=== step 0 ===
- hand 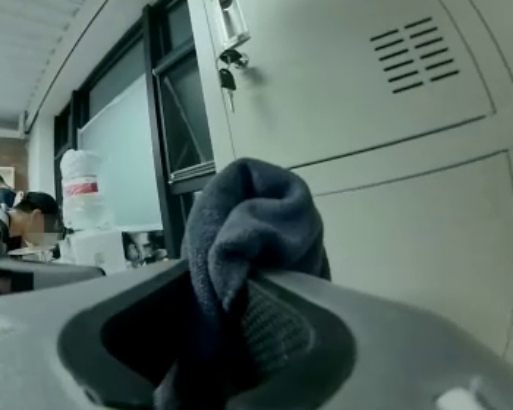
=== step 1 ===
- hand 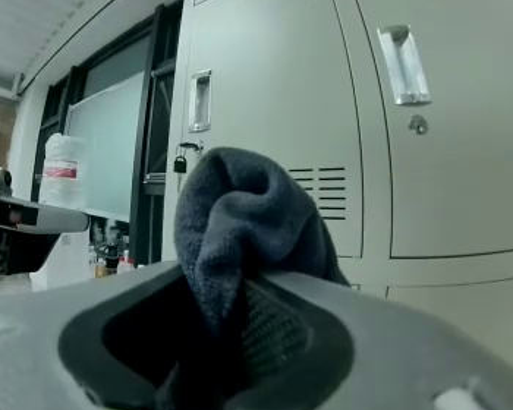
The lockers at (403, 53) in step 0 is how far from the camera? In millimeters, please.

161

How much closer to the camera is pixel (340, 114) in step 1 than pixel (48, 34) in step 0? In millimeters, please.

959

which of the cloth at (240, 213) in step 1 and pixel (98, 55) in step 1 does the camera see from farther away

pixel (98, 55) in step 1

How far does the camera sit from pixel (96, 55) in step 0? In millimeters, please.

1538

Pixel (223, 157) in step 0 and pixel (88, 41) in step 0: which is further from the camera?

pixel (88, 41) in step 0

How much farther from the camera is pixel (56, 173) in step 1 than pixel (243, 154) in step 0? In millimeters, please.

691

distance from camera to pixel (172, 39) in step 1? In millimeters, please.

1377

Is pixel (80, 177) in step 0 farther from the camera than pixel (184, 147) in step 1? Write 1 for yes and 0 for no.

1

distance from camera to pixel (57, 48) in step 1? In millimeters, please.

1497

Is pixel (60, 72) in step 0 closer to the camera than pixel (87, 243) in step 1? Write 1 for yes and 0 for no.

0

